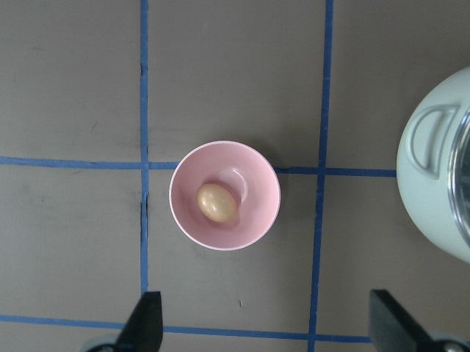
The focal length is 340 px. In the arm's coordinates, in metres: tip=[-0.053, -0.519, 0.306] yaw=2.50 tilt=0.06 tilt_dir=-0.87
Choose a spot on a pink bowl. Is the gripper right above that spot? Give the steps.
Pink bowl: pixel (232, 165)
Spot straight below the gripper: (258, 200)
Error right in the image ≈ -0.034 m
Error up in the image ≈ 0.047 m
Image right, in the arm's axes = (cos(yaw), sin(yaw)) = (cos(2.50), sin(2.50)) = (-0.801, 0.598)
Image up, in the arm's axes = (-sin(yaw), cos(yaw)) = (-0.598, -0.801)
Move = error right × image right + error up × image up = -0.034 × (-0.801, 0.598) + 0.047 × (-0.598, -0.801) = (-0.001, -0.058) m
Goal = tip + move = (-0.053, -0.519) + (-0.001, -0.058) = (-0.054, -0.577) m
Distance to move = √((-0.001)² + (-0.058)²) = 0.058 m
Lined up (within 0.02 m)? 0.058 ≥ 0.02, so no
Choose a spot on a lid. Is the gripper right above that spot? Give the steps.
Lid: pixel (457, 201)
Spot straight below the gripper: (258, 200)
Error right in the image ≈ 0.188 m
Error up in the image ≈ 0.017 m
Image right, in the arm's axes = (cos(yaw), sin(yaw)) = (cos(2.50), sin(2.50)) = (-0.801, 0.598)
Image up, in the arm's axes = (-sin(yaw), cos(yaw)) = (-0.598, -0.801)
Move = error right × image right + error up × image up = 0.188 × (-0.801, 0.598) + 0.017 × (-0.598, -0.801) = (-0.161, 0.099) m
Goal = tip + move = (-0.053, -0.519) + (-0.161, 0.099) = (-0.214, -0.420) m
Distance to move = √((-0.161)² + 0.099²) = 0.189 m
Lined up (within 0.02 m)? 0.189 ≥ 0.02, so no
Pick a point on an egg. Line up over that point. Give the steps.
Egg: pixel (216, 202)
Spot straight below the gripper: (258, 200)
Error right in the image ≈ -0.053 m
Error up in the image ≈ 0.001 m
Image right, in the arm's axes = (cos(yaw), sin(yaw)) = (cos(2.50), sin(2.50)) = (-0.801, 0.598)
Image up, in the arm's axes = (-sin(yaw), cos(yaw)) = (-0.598, -0.801)
Move = error right × image right + error up × image up = -0.053 × (-0.801, 0.598) + 0.001 × (-0.598, -0.801) = (0.042, -0.032) m
Goal = tip + move = (-0.053, -0.519) + (0.042, -0.032) = (-0.011, -0.551) m
Distance to move = √(0.042² + (-0.032)²) = 0.053 m
Lined up to begin with (within 0.02 m)? 0.053 ≥ 0.02, so no
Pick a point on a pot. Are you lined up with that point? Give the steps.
Pot: pixel (433, 159)
Spot straight below the gripper: (258, 200)
Error right in the image ≈ 0.168 m
Error up in the image ≈ 0.056 m
Image right, in the arm's axes = (cos(yaw), sin(yaw)) = (cos(2.50), sin(2.50)) = (-0.801, 0.598)
Image up, in the arm's axes = (-sin(yaw), cos(yaw)) = (-0.598, -0.801)
Move = error right × image right + error up × image up = 0.168 × (-0.801, 0.598) + 0.056 × (-0.598, -0.801) = (-0.168, 0.056) m
Goal = tip + move = (-0.053, -0.519) + (-0.168, 0.056) = (-0.221, -0.463) m
Distance to move = √((-0.168)² + 0.056²) = 0.177 m
Lined up (within 0.02 m)? 0.177 ≥ 0.02, so no
